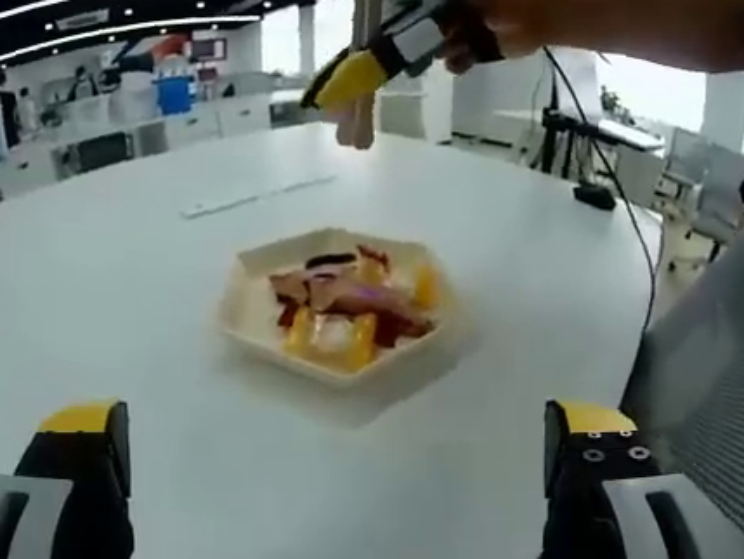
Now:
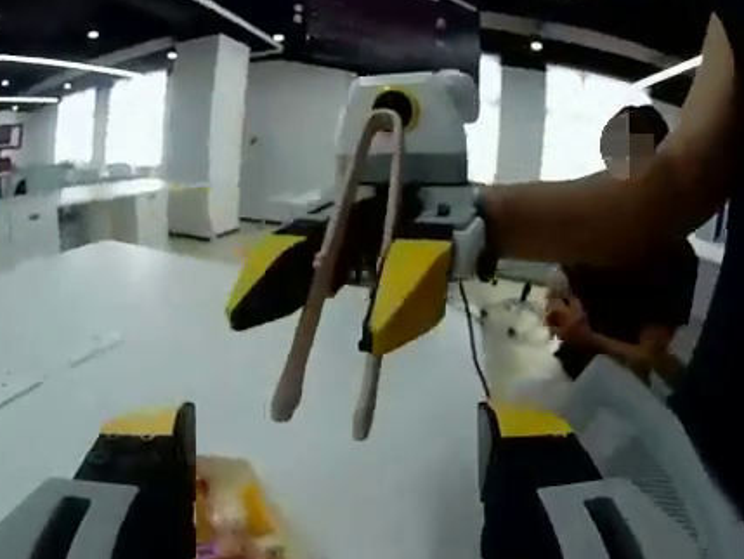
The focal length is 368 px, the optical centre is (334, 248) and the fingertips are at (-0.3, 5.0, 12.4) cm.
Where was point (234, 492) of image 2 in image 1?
[410, 268]
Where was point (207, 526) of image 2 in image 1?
[377, 283]
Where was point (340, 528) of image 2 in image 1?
[498, 322]
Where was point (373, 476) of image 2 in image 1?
[538, 296]
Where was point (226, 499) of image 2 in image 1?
[401, 272]
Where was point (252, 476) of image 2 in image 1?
[428, 260]
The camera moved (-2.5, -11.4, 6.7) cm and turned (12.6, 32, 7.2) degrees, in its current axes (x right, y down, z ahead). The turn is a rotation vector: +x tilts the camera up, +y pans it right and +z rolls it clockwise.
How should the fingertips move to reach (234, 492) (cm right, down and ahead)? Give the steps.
Same point in image 1: (410, 268)
Lens distortion: too large to triangulate
Estimated depth ≈ 27.0 cm
Right of the camera ≈ -9.0 cm
Down from the camera ≈ 22.0 cm
Offset = (right, down, depth) - fingertips = (-9.0, 22.0, 27.0) - (-0.3, 5.0, 12.4) = (-8.7, 17.0, 14.6) cm
Between the fingers? no
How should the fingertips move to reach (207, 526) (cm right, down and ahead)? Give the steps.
Same point in image 1: (377, 283)
Lens distortion: too large to triangulate
Estimated depth ≈ 21.9 cm
Right of the camera ≈ -10.2 cm
Down from the camera ≈ 22.3 cm
Offset = (right, down, depth) - fingertips = (-10.2, 22.3, 21.9) - (-0.3, 5.0, 12.4) = (-9.9, 17.3, 9.5) cm
Between the fingers? no
